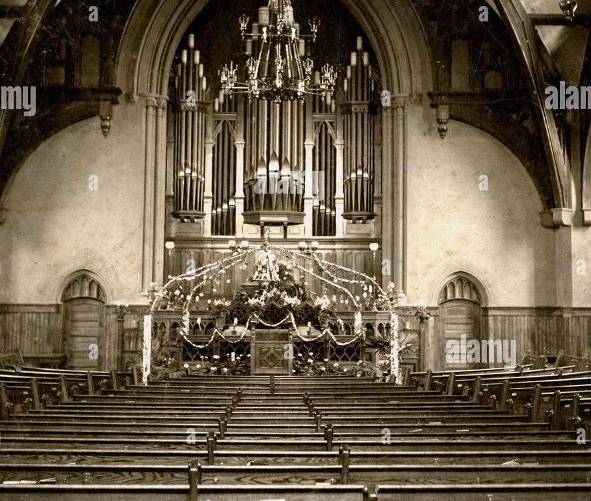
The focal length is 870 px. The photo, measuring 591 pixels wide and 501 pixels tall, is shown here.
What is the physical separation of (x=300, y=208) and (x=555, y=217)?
5395 millimetres

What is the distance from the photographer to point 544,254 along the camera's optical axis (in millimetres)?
18261

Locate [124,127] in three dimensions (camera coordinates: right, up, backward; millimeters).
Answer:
(-3655, 2640, -18488)

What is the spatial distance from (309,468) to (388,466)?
1.83ft

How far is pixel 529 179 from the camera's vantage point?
18.5m

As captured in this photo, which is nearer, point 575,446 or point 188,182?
point 575,446

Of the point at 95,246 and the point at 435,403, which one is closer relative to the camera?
the point at 435,403

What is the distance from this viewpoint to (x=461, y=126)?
61.4 feet

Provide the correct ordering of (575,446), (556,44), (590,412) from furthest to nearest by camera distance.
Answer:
(556,44) → (590,412) → (575,446)

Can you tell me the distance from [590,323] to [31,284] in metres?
11.2

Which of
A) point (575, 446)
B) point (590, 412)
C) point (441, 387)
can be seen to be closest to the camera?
point (575, 446)

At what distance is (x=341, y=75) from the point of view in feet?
65.4

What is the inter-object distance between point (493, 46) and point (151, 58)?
727cm

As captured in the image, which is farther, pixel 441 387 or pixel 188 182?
pixel 188 182

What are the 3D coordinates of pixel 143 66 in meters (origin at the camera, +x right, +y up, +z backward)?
(-3.26, 3.94, -18.50)

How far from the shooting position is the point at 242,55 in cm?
1983

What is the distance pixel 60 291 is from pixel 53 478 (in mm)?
13021

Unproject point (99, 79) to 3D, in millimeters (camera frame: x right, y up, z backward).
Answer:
(-4155, 3617, -18255)

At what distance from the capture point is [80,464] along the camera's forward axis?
5.72 metres

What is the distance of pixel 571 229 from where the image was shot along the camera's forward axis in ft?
55.9

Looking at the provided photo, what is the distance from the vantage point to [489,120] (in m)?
18.4

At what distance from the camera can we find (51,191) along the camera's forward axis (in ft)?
59.4

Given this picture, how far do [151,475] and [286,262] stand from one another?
1230 centimetres
